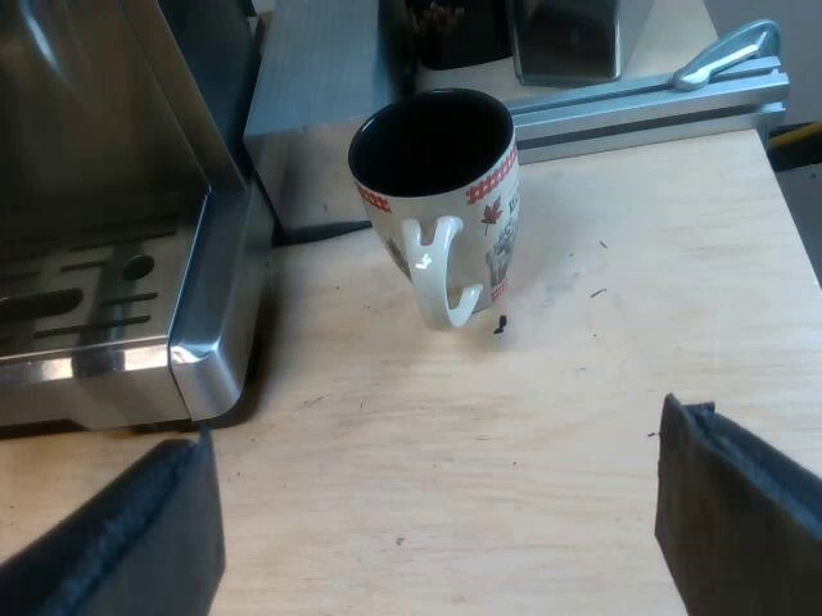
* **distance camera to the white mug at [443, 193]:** 0.361 m
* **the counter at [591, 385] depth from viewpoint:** 0.402 m
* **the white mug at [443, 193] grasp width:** 0.078 m
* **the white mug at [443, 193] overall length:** 0.121 m
